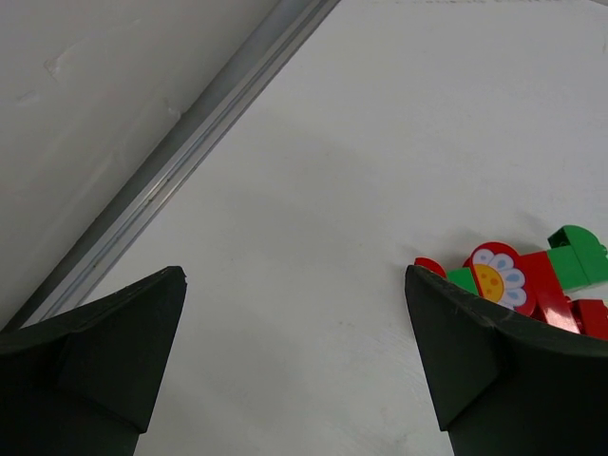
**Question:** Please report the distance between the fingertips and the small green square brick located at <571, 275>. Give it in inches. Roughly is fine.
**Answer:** The small green square brick located at <571, 275> is 9 in away.

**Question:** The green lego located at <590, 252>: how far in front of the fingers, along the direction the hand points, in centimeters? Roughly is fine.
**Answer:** Roughly 8 cm.

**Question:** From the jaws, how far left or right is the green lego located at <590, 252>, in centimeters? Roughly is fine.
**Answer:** Looks like 22 cm to the right.

